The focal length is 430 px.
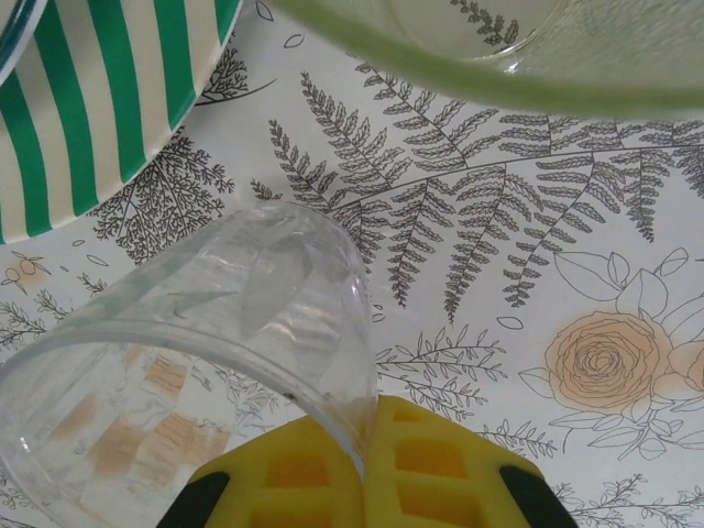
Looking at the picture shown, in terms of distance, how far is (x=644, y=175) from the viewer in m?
0.128

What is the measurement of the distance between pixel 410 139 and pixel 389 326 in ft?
0.216

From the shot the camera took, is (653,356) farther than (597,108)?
Yes

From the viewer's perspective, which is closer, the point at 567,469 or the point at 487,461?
the point at 487,461

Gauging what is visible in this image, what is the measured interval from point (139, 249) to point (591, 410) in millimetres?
180

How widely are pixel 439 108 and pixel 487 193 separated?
3.0cm

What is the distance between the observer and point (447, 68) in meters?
0.126

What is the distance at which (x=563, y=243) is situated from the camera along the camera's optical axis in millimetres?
138

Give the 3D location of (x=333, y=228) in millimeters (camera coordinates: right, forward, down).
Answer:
(-7, 146, -12)

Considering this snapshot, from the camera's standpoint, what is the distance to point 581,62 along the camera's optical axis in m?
0.121

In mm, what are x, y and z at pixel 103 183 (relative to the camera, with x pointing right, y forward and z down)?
(-77, 130, -25)

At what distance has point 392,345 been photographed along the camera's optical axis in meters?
0.159

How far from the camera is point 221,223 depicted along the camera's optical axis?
14.8 cm

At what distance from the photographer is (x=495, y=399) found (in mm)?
161

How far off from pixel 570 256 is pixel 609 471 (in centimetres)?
9.0

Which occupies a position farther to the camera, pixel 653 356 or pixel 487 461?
pixel 653 356

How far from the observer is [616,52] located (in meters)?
0.118

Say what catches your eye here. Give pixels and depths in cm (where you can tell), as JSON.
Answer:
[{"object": "pale green tumbler", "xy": [516, 55], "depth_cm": 12.2}, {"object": "green-striped plate", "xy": [99, 100], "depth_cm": 12.6}, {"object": "clear glass tumbler", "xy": [208, 331]}]
